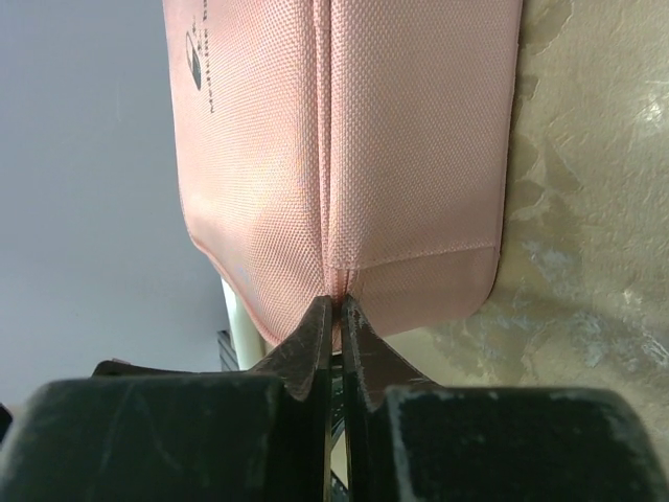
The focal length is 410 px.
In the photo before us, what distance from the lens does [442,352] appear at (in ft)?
0.76

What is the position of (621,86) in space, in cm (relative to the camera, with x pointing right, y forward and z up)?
(9.1, 13.3, 5.6)

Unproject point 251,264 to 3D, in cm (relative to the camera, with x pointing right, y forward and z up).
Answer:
(-4.1, 18.6, -0.3)

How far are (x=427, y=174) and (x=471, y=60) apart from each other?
0.04 meters

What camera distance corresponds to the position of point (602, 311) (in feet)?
0.49

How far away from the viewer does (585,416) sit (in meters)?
0.03

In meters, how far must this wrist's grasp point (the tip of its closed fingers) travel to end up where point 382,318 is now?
0.03

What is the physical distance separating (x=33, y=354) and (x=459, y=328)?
0.66m

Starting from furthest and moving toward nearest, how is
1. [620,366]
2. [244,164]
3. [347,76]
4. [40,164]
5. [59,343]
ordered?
[59,343] → [40,164] → [244,164] → [620,366] → [347,76]

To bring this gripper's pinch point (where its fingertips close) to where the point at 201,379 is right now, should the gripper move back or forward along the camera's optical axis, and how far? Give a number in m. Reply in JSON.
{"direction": "back", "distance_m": 0.115}

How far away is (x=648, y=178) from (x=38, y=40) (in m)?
0.72

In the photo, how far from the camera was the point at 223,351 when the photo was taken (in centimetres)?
74.0

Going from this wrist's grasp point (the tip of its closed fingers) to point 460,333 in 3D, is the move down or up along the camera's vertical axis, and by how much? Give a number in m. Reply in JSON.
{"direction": "down", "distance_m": 0.022}

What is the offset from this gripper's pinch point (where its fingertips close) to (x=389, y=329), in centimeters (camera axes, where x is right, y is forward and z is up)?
(2.1, 2.7, -1.3)

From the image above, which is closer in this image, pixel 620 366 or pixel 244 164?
pixel 620 366

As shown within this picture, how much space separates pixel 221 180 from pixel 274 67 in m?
0.08

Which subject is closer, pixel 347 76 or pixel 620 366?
pixel 347 76

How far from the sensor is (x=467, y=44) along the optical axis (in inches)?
5.52

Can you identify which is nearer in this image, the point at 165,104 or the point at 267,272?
the point at 267,272

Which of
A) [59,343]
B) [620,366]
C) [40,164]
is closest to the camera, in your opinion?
[620,366]

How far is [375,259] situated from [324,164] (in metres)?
0.04

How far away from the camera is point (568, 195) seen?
0.15 meters

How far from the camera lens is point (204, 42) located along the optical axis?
0.19m

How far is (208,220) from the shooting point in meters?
0.23

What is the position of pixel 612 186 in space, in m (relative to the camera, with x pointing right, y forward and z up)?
(0.093, 0.140, 0.024)

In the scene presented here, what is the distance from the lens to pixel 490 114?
0.509 ft

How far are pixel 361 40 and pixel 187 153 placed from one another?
0.529ft
